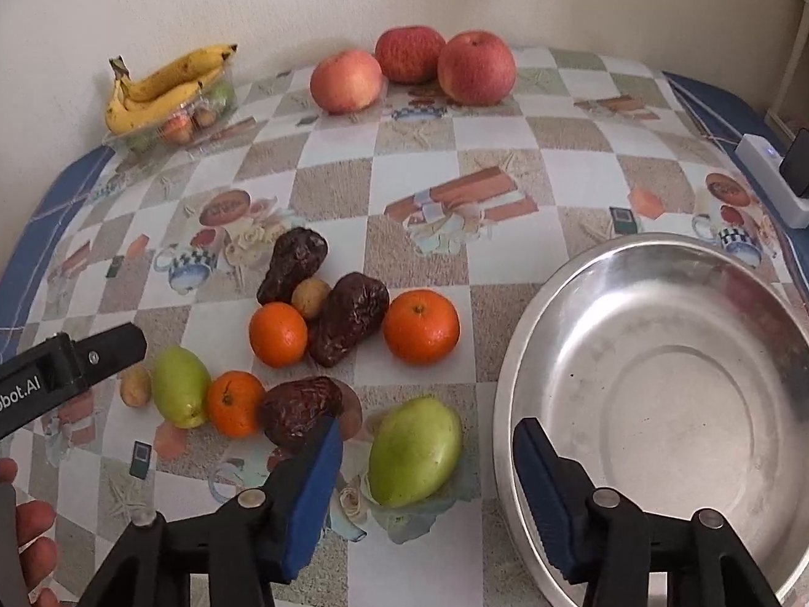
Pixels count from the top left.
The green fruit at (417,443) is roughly four centimetres across.
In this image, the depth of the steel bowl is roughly nineteen centimetres.
